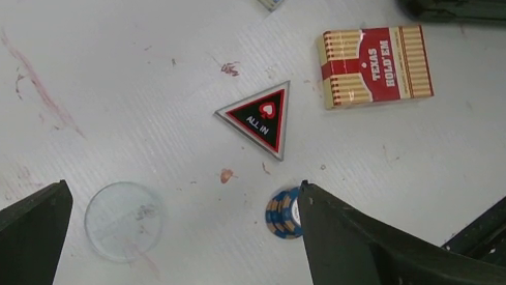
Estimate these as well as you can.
Query: Verify: TCP axis passes within 5cm of the triangular marker.
Result: No
Query: With 30cm more along my pointing direction, would I still be short of the triangular marker?
Result: No
